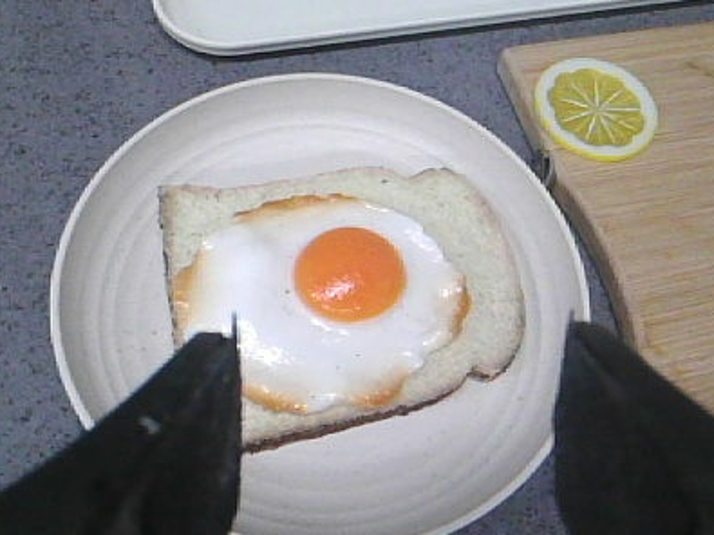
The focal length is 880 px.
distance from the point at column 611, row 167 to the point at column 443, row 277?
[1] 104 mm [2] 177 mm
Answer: [1] 104 mm
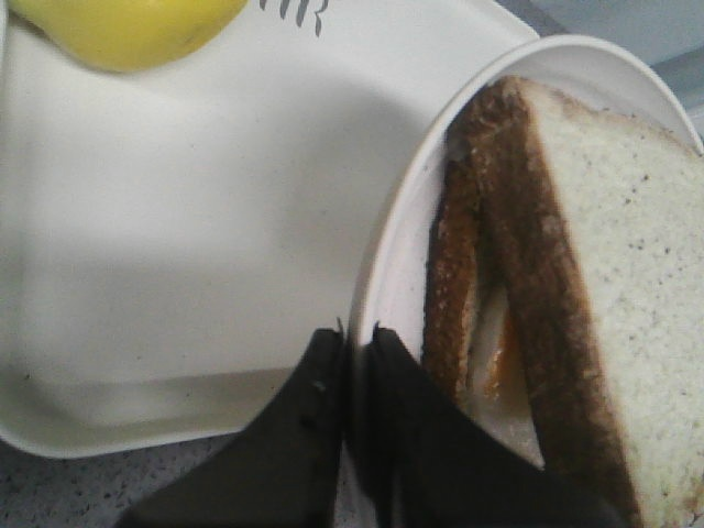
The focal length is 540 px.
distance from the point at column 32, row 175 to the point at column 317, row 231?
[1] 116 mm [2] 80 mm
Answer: [1] 116 mm
